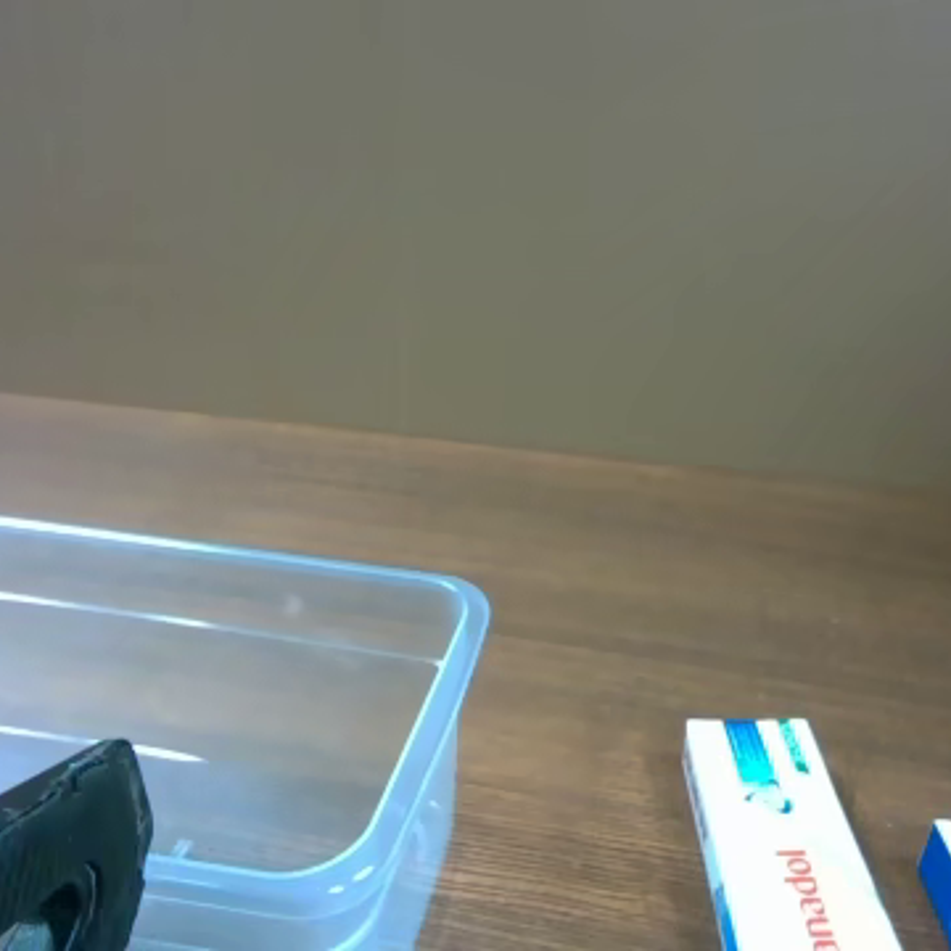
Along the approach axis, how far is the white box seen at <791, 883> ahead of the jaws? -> It's 131 millimeters.
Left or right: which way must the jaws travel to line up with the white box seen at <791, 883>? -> right
